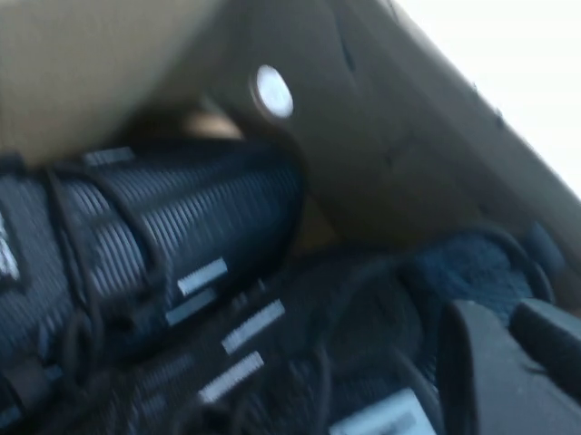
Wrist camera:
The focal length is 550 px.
- i need the depth for the surface at (474,215)
Answer in metres.
- 0.236m
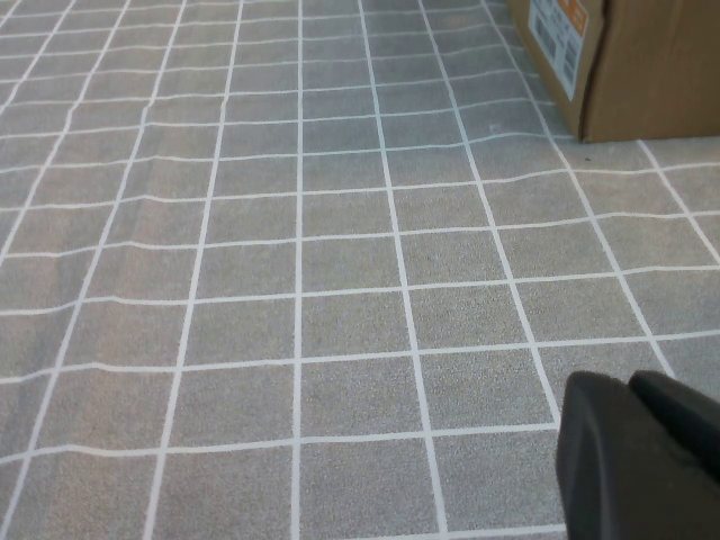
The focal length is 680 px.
- i need the depth for the surface at (89,38)
Answer in metres.
- 0.533m
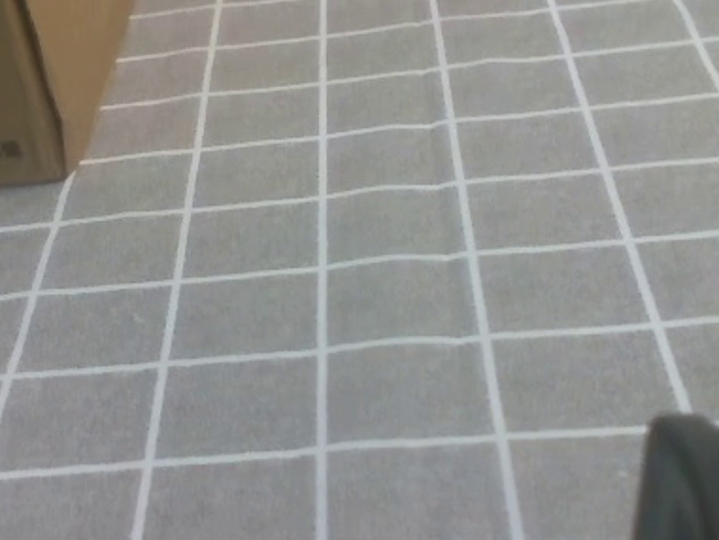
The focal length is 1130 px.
- i need the depth for the surface at (574,144)
Answer in metres.
- 0.406m
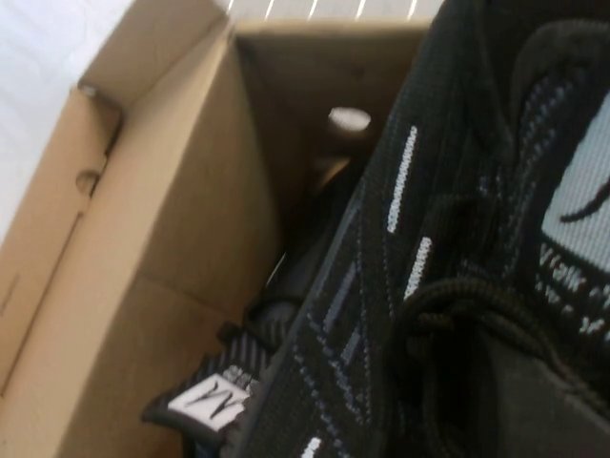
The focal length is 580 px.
- i need the depth for the surface at (162,64)
Answer in metres.
- 0.361m
